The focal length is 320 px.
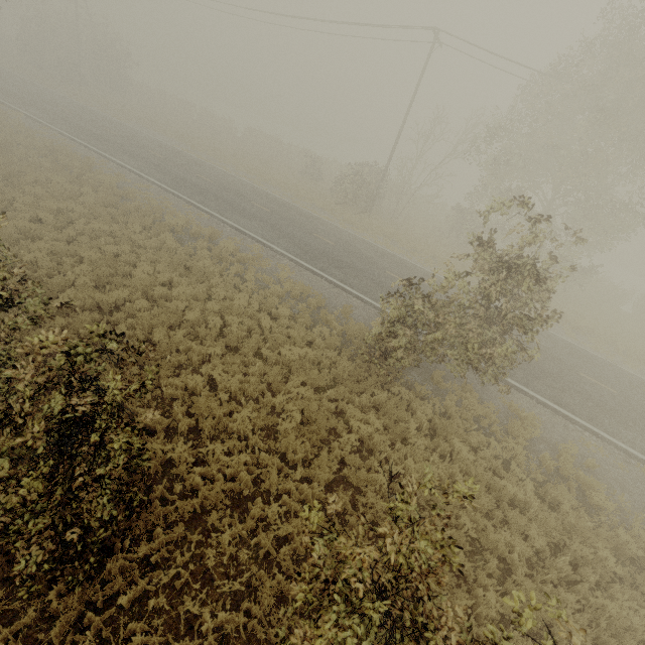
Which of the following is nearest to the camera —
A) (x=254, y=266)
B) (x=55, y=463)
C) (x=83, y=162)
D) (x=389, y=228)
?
(x=55, y=463)

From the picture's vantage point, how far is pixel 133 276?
11625 millimetres

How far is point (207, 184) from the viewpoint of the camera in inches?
829

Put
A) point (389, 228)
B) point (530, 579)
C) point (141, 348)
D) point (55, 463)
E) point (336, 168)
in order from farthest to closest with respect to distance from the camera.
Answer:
point (336, 168), point (389, 228), point (530, 579), point (141, 348), point (55, 463)

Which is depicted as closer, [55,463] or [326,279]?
[55,463]

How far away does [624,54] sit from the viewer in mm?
16375

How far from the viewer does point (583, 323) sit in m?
19.0

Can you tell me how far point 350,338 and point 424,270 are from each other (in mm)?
9943

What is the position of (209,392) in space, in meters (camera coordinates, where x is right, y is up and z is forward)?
(-2.93, -1.81, 8.34)

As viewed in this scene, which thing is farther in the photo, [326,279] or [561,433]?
[326,279]

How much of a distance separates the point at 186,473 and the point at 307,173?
1266 inches

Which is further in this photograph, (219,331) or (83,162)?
(83,162)

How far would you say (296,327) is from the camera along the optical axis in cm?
1152

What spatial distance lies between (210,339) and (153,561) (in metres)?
5.71

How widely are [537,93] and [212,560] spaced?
27618 mm

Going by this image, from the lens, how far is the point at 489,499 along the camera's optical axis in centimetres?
818

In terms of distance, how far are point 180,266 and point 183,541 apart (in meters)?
10.2

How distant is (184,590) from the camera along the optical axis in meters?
5.37
